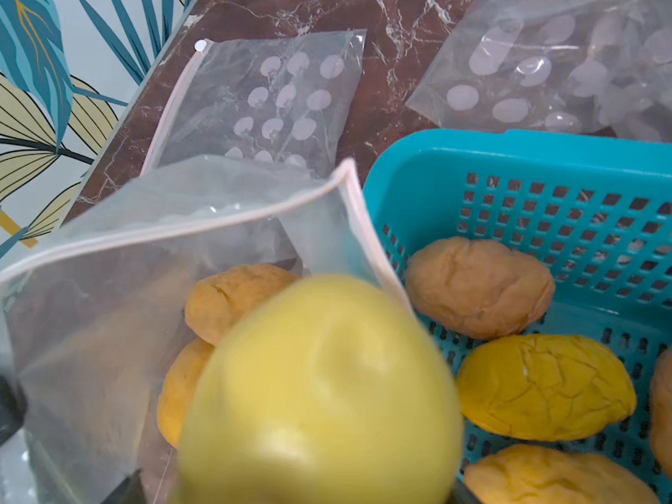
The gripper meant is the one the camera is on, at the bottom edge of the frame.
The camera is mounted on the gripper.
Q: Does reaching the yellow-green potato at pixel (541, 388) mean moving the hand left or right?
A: right
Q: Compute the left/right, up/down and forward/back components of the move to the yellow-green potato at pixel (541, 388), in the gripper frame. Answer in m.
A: right: 0.133, down: 0.043, forward: 0.087
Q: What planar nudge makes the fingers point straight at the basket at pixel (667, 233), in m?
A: right: 0.183, up: 0.031
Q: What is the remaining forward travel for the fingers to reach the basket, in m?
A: 0.107
